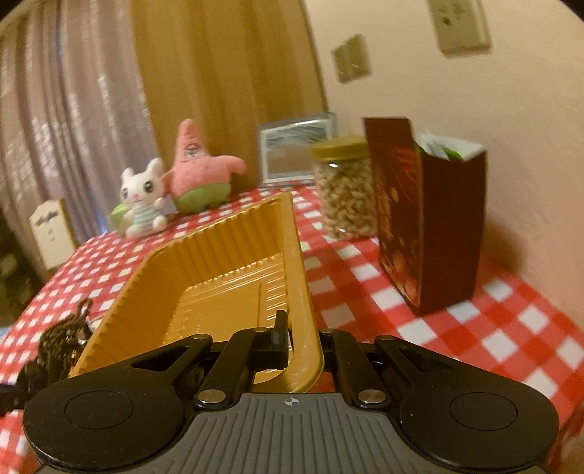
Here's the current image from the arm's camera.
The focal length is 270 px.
What's the depth of the spot at pixel x=373, y=437 in this frame in cm?
Answer:
4.3 centimeters.
Check whether the camera can see a dark red box.
Answer:
Yes.
Does the photo show a nut jar?
Answer:
Yes.
is there a yellow tray here
Answer:
Yes.
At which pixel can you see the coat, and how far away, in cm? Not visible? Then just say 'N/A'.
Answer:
N/A
What is the distance between the camera and the spot at pixel x=195, y=34 in cm?
Answer:
53.9 centimeters.
